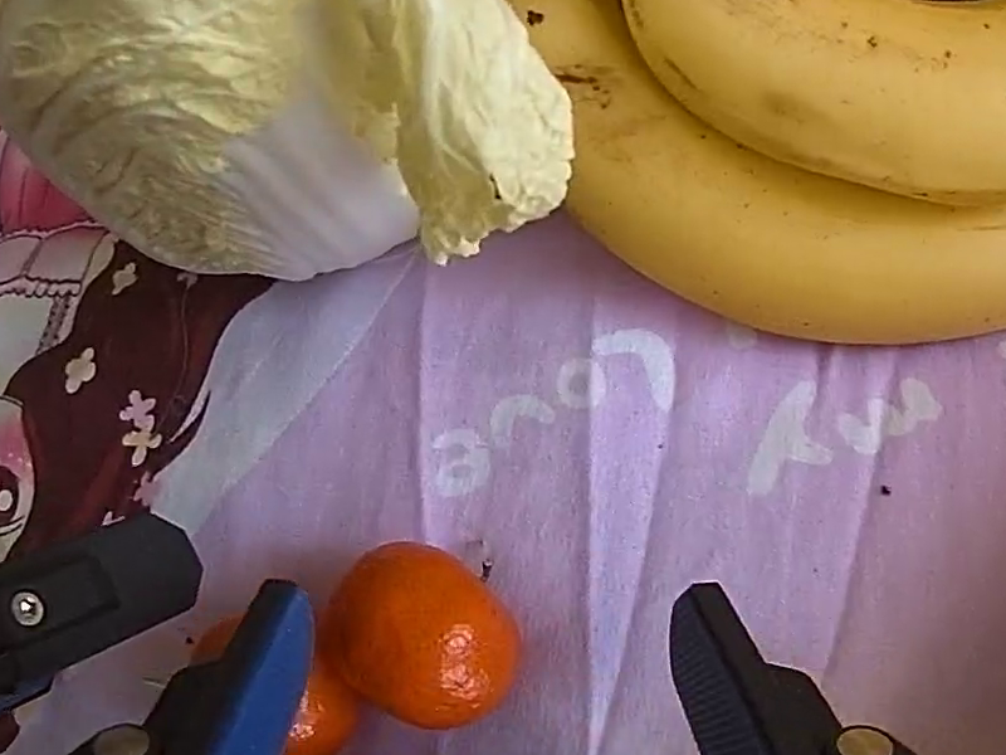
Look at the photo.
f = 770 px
After img = np.flipud(img), which side of the bananas at pixel (911, 9) is the oranges at pixel (426, 634) on, right or left?
Left
To stack the oranges at pixel (426, 634) on top of the bananas at pixel (911, 9), which way across the picture must the oranges at pixel (426, 634) be moved, left or right?
Right
